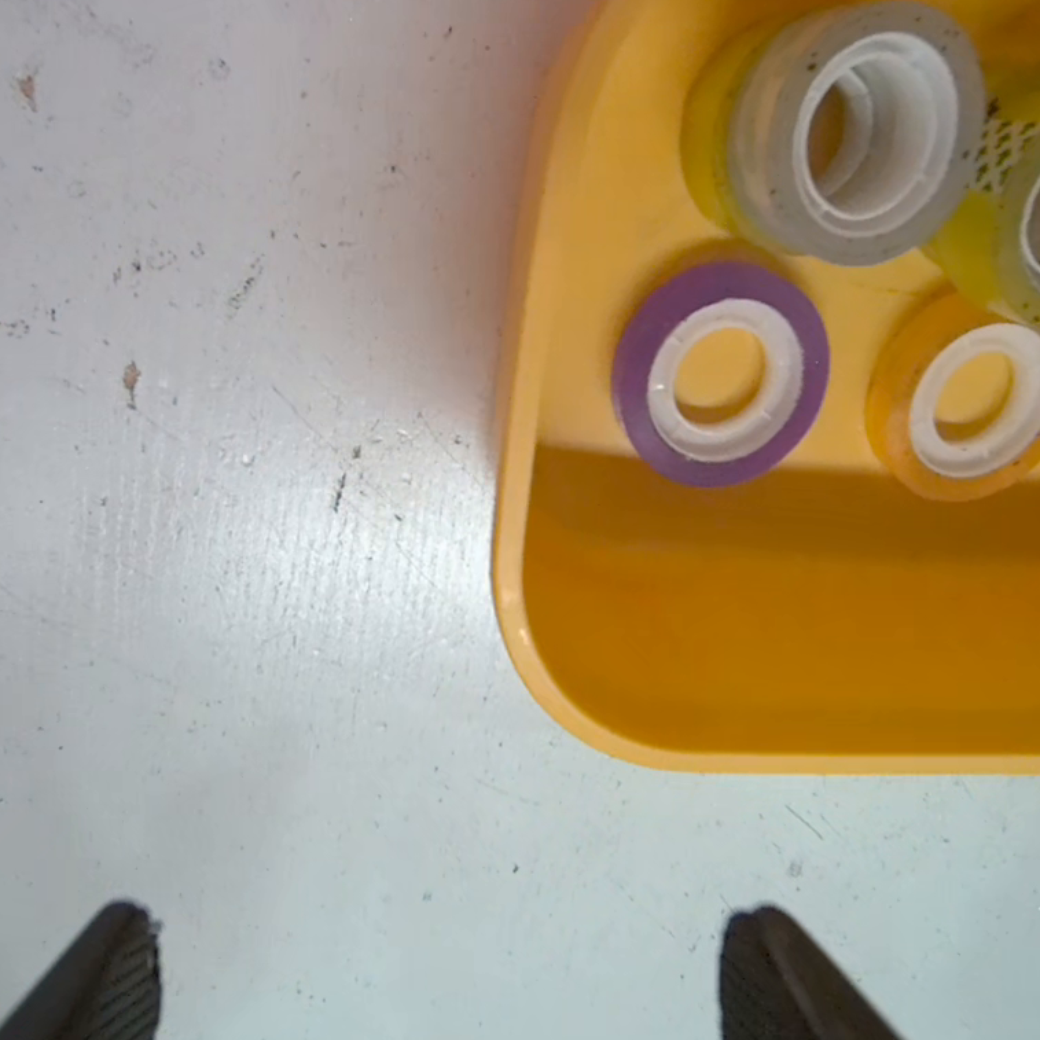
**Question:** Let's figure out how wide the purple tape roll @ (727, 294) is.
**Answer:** 5.2cm.

